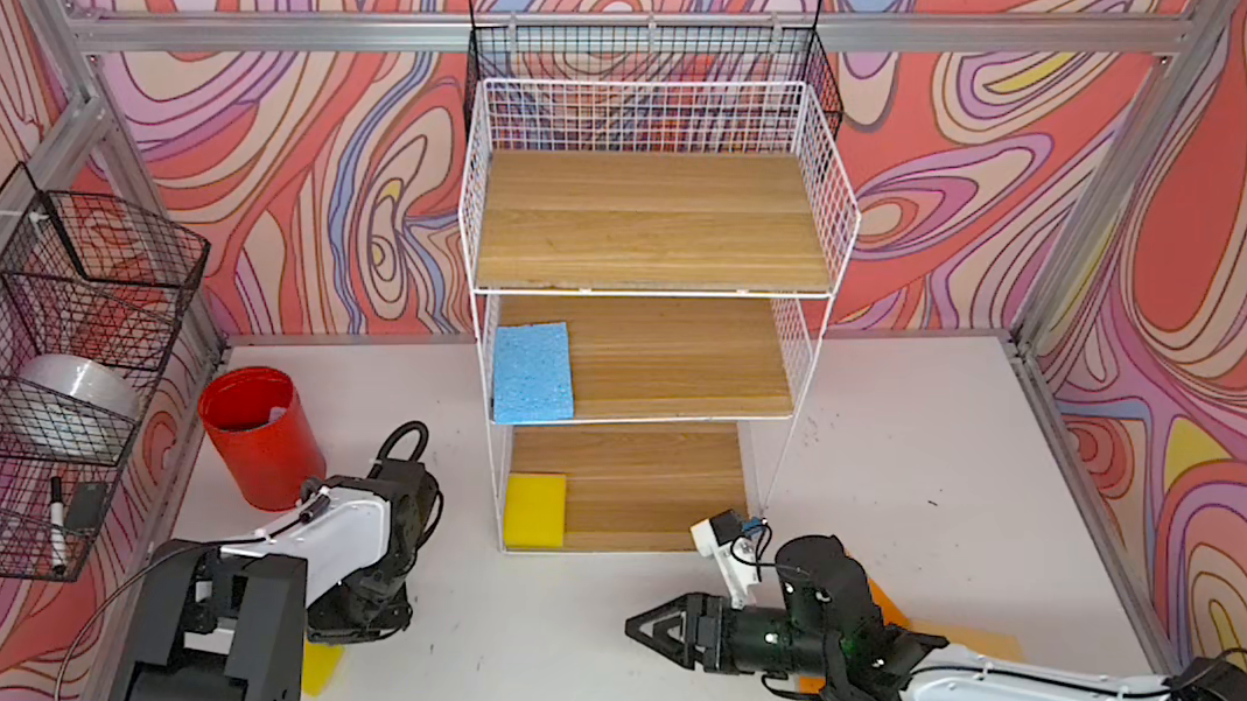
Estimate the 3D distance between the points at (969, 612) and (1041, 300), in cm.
51.6
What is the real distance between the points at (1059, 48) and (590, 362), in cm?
65.8
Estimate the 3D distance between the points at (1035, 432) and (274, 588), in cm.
101.8
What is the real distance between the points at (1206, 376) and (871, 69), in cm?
50.1
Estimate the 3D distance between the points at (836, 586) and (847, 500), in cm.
42.6
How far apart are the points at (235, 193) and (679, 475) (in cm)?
66.9
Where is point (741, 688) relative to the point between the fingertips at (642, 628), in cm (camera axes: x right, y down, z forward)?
11.1, 8.4, 8.0
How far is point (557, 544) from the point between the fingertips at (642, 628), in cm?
18.9
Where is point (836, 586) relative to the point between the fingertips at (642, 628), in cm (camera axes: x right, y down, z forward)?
13.9, -7.3, -16.8
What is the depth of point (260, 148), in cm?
104.6
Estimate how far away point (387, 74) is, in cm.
98.1
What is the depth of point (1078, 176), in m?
1.104
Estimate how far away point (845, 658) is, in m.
0.681
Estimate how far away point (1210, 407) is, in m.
0.920
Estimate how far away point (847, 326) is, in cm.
127.8
